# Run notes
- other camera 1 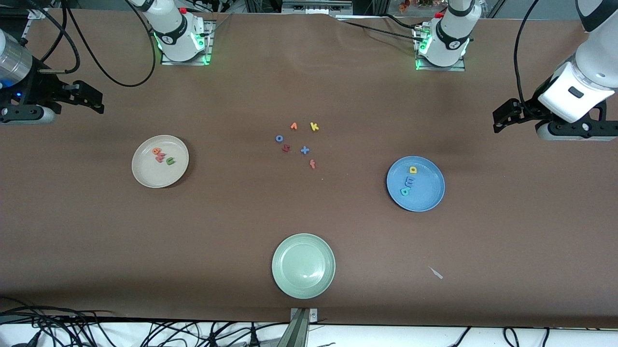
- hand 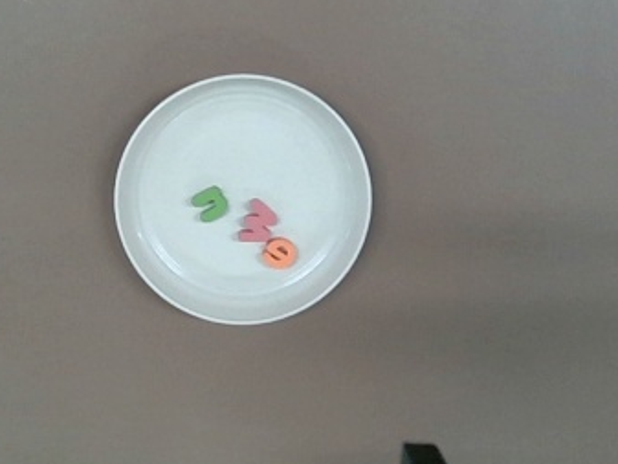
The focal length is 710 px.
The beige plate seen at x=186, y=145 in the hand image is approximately 20.0 cm in width.
